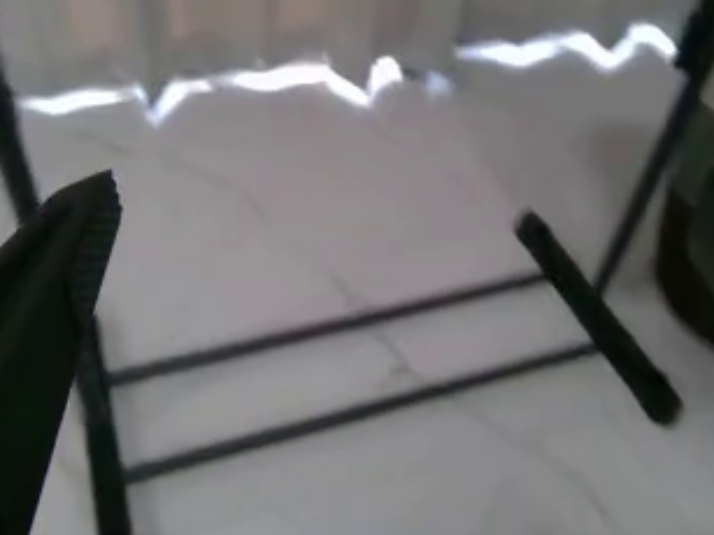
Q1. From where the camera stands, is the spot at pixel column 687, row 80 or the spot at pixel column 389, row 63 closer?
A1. spot at pixel column 687, row 80

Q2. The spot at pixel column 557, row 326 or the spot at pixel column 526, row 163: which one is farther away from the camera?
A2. spot at pixel column 526, row 163

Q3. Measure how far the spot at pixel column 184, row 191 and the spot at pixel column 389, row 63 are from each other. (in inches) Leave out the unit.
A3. 21.1

